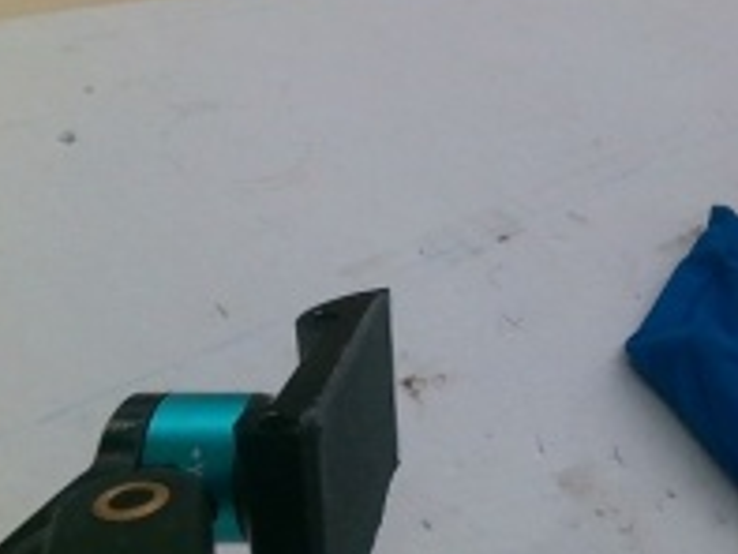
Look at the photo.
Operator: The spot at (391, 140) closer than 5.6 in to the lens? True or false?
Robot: false
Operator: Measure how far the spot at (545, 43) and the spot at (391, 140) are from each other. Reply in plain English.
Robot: ~5.0 in
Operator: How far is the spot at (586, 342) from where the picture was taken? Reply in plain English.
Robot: Depth: 9.3 in.
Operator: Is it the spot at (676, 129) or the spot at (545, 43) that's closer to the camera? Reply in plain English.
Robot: The spot at (676, 129), by the look of it.
